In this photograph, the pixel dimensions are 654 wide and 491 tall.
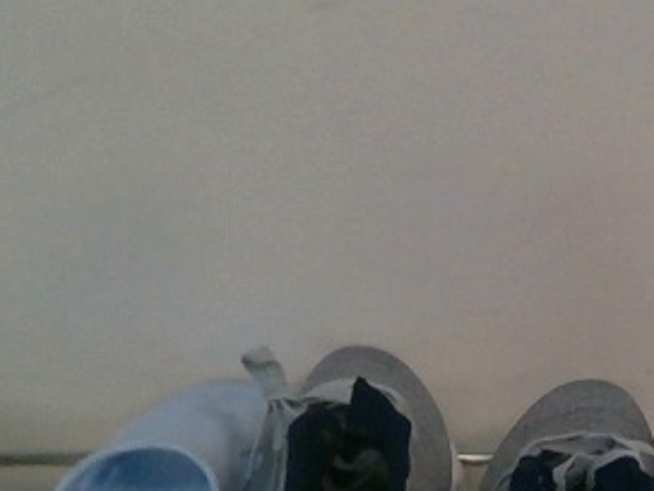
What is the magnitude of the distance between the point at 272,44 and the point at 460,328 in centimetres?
18.4

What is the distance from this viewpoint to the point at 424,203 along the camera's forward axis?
1.723ft

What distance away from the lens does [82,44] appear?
1.710 feet

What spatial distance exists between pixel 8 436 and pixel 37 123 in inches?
8.12

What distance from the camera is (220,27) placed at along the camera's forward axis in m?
0.505

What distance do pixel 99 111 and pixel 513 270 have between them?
234mm

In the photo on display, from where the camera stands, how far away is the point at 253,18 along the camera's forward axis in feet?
1.642

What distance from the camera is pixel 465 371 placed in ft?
1.830

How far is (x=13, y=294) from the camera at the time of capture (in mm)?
590

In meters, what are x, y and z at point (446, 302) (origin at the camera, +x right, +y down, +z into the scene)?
(0.068, 0.032, 0.546)

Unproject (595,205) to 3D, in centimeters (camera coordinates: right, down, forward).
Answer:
(14.5, -2.2, 51.0)

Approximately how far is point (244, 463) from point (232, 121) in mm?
185

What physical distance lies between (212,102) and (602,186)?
0.683 feet

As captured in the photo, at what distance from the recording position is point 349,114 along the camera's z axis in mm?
513

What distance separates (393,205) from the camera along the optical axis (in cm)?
52.9

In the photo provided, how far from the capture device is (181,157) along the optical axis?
539 millimetres

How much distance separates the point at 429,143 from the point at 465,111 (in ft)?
0.084

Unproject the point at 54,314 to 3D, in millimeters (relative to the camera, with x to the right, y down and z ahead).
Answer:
(-157, 42, 591)
